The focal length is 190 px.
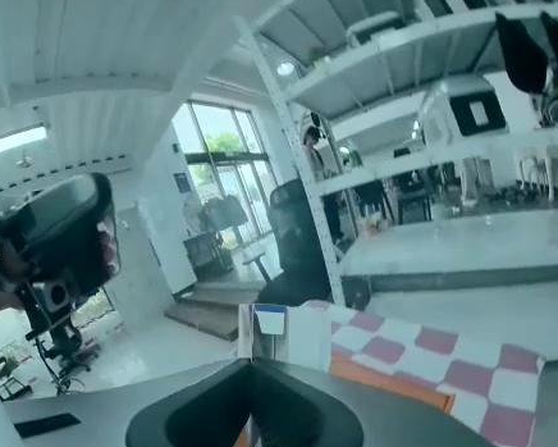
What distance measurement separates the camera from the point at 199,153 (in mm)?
4249

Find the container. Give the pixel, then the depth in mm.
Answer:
[389,382], 199 mm

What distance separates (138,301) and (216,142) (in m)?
4.033

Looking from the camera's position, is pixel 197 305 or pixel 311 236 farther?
pixel 197 305

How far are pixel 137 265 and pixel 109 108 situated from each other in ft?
7.088

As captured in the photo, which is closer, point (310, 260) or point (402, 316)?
point (402, 316)

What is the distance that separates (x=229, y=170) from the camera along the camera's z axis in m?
4.919

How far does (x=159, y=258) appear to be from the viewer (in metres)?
2.686

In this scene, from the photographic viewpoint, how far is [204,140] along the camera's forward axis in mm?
4395

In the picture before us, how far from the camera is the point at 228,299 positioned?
2.064 metres

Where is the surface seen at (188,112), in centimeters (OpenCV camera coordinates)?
(-209.6, -279.5, 425.3)

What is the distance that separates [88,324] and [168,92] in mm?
3230

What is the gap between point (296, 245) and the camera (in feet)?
5.129

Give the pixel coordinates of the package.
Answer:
(271,331)

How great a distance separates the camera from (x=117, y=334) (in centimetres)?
194.0

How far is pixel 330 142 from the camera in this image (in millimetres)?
1245

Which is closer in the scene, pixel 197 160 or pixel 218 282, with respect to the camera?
pixel 218 282

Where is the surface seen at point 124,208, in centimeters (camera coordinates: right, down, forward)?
(-234.1, -33.0, 248.6)

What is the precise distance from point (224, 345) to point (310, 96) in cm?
189.1
